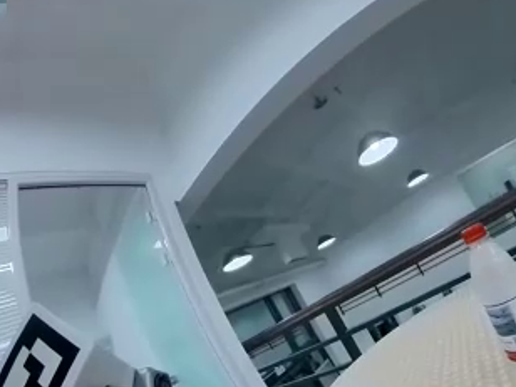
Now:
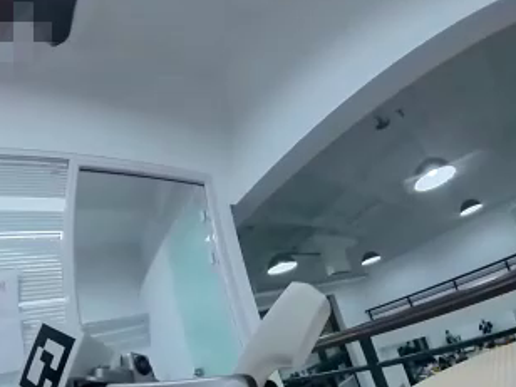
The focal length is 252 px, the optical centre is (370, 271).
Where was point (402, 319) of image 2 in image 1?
[362, 284]
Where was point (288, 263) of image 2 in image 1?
[244, 257]
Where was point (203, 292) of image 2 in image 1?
[161, 296]
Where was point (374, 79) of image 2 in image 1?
[306, 56]
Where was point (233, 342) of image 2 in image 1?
[205, 347]
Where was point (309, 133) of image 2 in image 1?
[246, 116]
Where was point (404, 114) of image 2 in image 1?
[341, 91]
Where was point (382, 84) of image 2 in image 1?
[315, 60]
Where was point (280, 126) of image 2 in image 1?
[216, 114]
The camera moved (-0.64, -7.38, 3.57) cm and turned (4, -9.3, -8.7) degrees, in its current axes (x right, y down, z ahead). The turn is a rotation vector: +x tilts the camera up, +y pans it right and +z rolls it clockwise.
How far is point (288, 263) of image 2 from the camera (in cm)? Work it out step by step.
Match in image 1: (244, 257)
Lens distortion: too large to triangulate
Estimated depth ≈ 420.6 cm
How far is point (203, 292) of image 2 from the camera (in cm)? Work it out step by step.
Match in image 1: (161, 296)
Lens distortion: too large to triangulate
Estimated depth ≈ 162.2 cm
